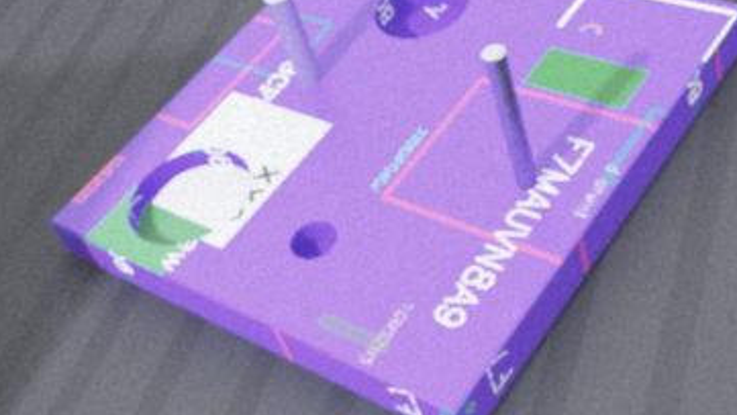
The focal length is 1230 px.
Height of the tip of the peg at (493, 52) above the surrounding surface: 1.3 in
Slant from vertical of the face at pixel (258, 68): 90°
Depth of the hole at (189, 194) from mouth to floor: 0.2 in
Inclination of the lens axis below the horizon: 44°
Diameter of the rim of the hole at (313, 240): 0.4 in
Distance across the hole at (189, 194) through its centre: 1.1 in
